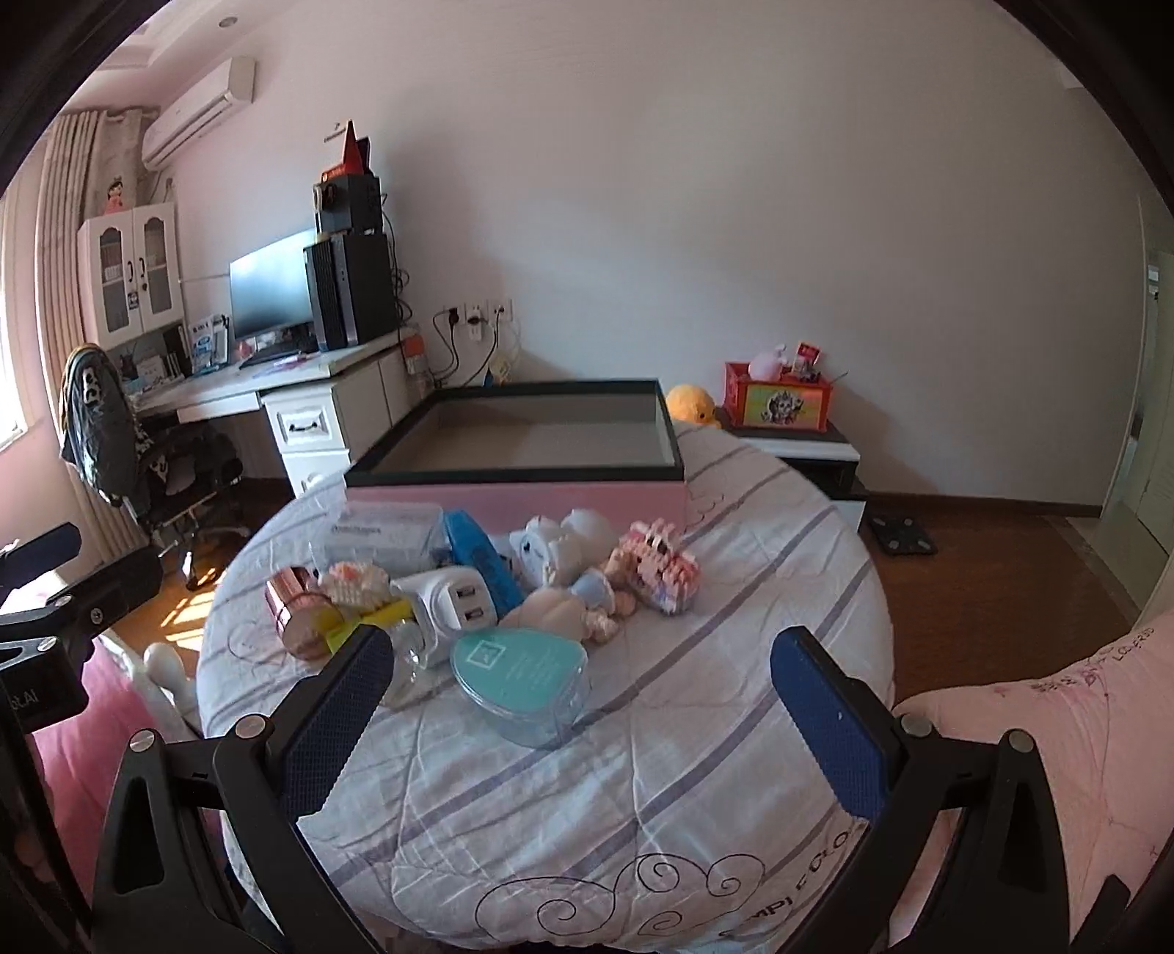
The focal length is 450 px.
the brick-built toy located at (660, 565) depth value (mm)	256
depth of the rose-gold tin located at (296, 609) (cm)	23.2
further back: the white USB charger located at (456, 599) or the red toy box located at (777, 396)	red toy box
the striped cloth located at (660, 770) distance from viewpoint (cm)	18.2
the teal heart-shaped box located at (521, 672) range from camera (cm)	20.3
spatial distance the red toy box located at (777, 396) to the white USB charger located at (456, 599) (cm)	129.8
